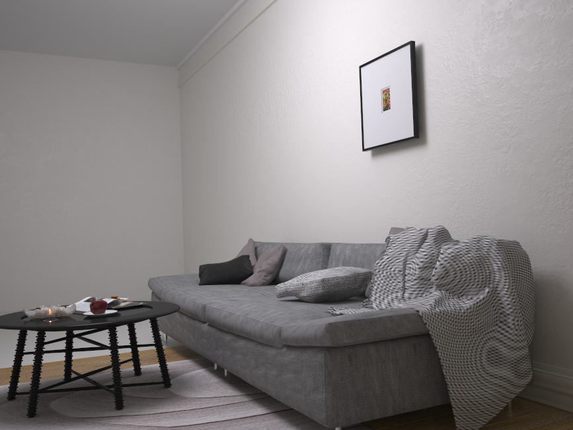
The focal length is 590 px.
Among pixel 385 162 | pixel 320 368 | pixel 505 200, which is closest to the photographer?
pixel 320 368

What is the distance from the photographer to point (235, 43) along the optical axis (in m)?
6.24

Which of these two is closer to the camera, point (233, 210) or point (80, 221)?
point (233, 210)

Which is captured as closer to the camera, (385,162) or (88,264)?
(385,162)

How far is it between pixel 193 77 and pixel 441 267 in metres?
5.84

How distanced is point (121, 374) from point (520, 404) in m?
2.27

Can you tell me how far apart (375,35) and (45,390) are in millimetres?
2881

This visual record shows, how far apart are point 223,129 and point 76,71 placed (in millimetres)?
2493

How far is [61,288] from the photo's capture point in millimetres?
7604

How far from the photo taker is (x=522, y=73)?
2711 millimetres

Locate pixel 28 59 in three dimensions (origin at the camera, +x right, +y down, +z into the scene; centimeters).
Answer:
(-325, -195, 755)

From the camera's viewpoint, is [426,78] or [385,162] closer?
[426,78]

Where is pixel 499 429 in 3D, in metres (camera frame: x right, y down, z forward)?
(0.86, 0.87, 2.33)

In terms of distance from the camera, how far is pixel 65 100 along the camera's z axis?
7709mm

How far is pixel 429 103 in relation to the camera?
3.34 m

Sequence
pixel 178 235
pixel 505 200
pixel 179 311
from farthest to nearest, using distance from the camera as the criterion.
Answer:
pixel 178 235, pixel 179 311, pixel 505 200

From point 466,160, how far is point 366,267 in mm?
818

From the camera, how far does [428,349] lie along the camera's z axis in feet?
7.68

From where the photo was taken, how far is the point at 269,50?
541cm

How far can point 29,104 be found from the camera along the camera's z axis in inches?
297

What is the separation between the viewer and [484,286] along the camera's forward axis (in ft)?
8.14

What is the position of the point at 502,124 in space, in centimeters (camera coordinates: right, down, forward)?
(107, -45, 283)

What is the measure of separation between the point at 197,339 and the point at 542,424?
2017 millimetres
